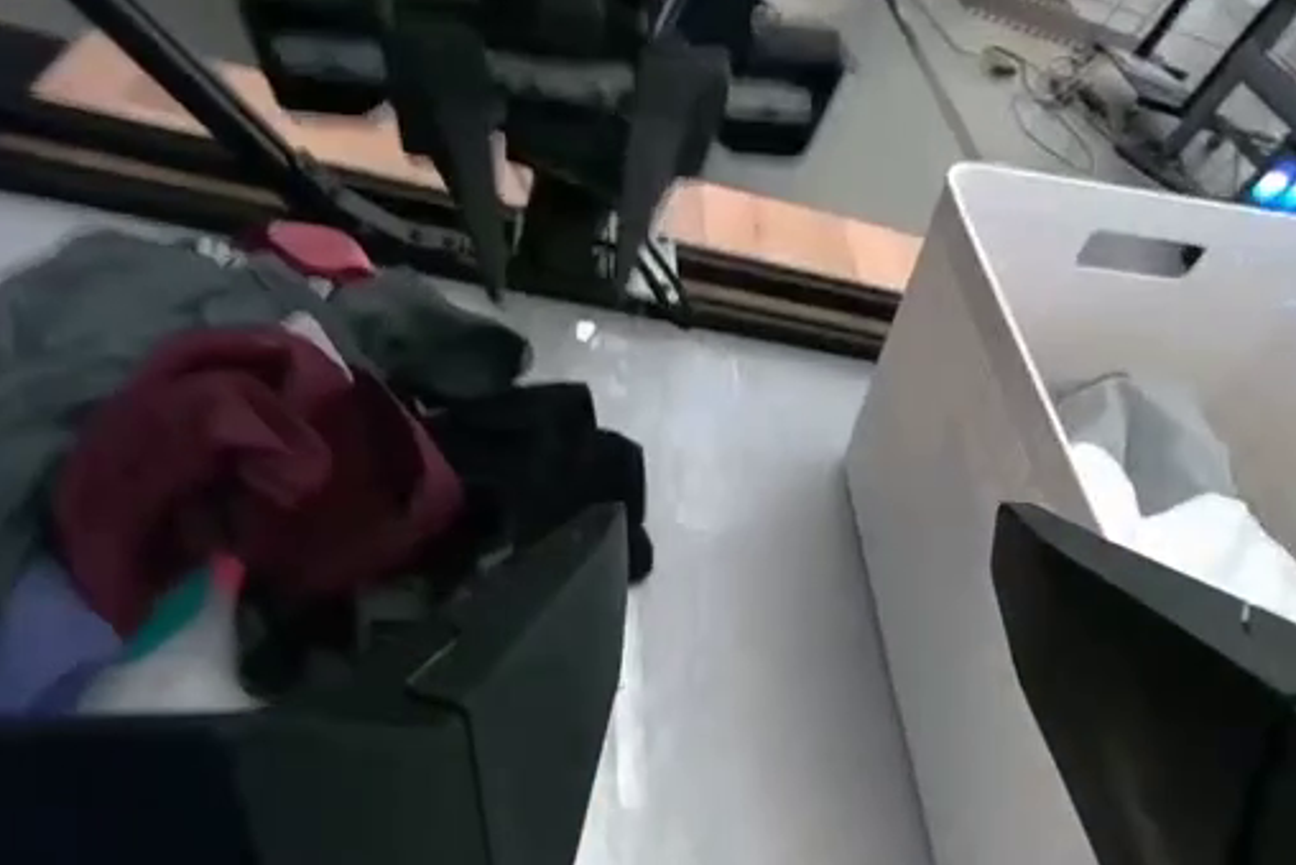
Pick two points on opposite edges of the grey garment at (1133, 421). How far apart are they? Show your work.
True size: about 8.1 cm
Edge pixels: (1093, 381), (1203, 491)
Size in pixels = sqrt((1203 - 1093)^2 + (491 - 381)^2) = 156 px
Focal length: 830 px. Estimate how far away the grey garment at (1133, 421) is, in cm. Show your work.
Depth = focal length * true size / size in pixels = 830 * 8.1 / 156 = 43.1 cm
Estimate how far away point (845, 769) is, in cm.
42.8
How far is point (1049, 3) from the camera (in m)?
3.965
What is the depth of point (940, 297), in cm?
41.7
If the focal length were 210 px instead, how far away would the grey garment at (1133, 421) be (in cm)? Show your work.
Depth = focal length * true size / size in pixels = 210 * 8.1 / 156 = 10.9 cm
